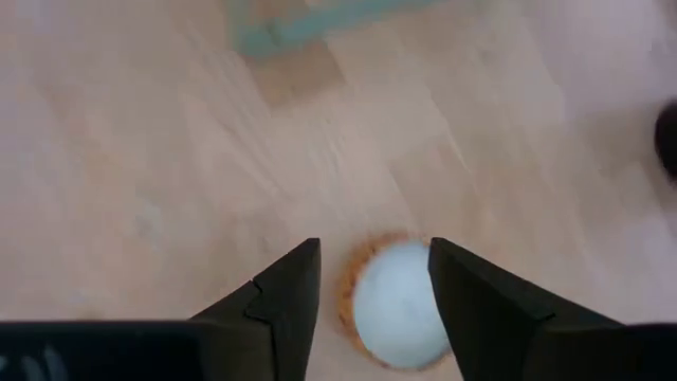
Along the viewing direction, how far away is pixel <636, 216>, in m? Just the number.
0.241
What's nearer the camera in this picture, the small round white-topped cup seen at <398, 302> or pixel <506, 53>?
small round white-topped cup seen at <398, 302>
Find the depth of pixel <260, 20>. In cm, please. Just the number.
19.4
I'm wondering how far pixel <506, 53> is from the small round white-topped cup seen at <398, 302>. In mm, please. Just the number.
187
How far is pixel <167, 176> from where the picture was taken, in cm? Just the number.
17.0
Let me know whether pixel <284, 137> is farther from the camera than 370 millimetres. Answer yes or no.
no
